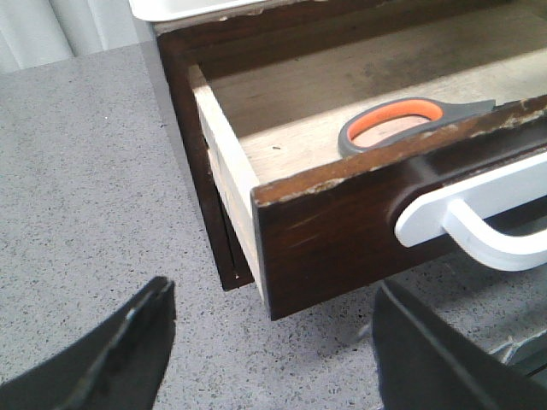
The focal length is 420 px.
> So if I just push forward from here, do I pass within 0.01m of the drawer at (333,231)? Write 1 for yes and 0 for no.
0
